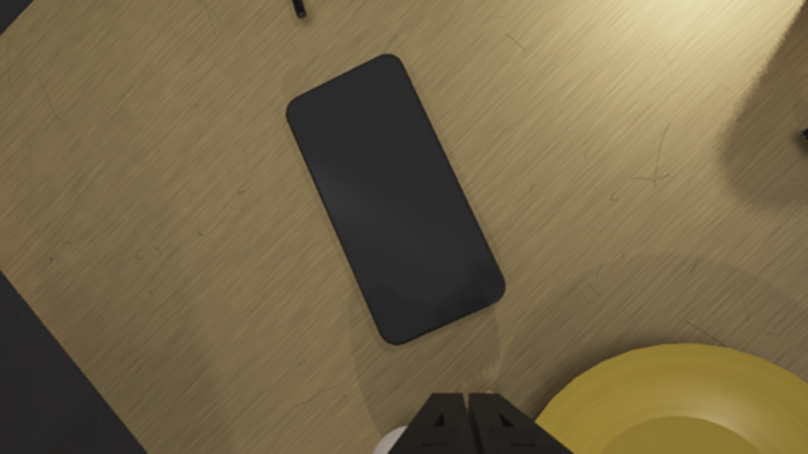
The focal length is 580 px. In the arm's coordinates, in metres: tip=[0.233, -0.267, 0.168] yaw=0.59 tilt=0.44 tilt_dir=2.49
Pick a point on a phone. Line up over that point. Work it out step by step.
Phone: pixel (394, 201)
Spot straight below the gripper: (481, 313)
Gap right in the picture ≈ -0.047 m
Gap up in the picture ≈ 0.061 m
Picture right, in the arm's axes = (cos(yaw), sin(yaw)) = (cos(0.59), sin(0.59)) = (0.831, 0.556)
Picture up, in the arm's axes = (-sin(yaw), cos(yaw)) = (-0.556, 0.831)
Move = gap right × picture right + gap up × picture up = -0.047 × (0.831, 0.556) + 0.061 × (-0.556, 0.831) = (-0.073, 0.025) m
New position = tip + move = (0.233, -0.267) + (-0.073, 0.025) = (0.160, -0.242) m
Length of the move = √((-0.073)² + 0.025²) = 0.077 m
Lined up before moving (within 0.02 m)? 0.077 ≥ 0.02, so no
